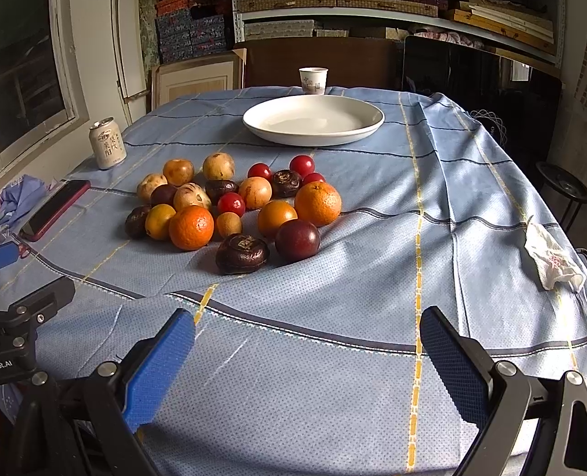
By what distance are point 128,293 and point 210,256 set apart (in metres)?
0.085

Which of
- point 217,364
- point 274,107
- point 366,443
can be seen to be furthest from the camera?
point 274,107

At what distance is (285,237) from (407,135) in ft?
1.216

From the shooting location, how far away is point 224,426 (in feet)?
0.434

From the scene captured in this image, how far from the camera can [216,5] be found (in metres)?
1.297

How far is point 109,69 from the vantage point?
1.150 metres

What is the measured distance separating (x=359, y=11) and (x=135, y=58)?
135.9 centimetres

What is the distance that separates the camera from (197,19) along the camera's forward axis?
4.205 ft

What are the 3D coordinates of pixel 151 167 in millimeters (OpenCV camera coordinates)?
(-245, -119, 429)

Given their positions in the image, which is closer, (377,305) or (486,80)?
(377,305)

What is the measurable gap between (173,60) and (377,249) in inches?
75.71

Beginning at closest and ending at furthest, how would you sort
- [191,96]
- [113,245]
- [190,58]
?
[113,245], [191,96], [190,58]

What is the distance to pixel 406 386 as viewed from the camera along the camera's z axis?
0.498 ft

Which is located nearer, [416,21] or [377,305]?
[377,305]

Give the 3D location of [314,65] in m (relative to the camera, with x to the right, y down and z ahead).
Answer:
(0.104, -0.928, 1.300)

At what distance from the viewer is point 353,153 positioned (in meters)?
0.414

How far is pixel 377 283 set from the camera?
0.226 m

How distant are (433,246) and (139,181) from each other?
0.426 metres

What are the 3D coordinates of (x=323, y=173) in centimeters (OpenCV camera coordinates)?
(4.0, -8.8, 37.3)

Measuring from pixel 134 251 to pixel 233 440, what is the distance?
220 mm

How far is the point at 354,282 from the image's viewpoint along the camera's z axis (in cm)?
22.8

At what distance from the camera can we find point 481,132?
0.445 m

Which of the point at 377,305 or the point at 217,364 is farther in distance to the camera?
the point at 377,305
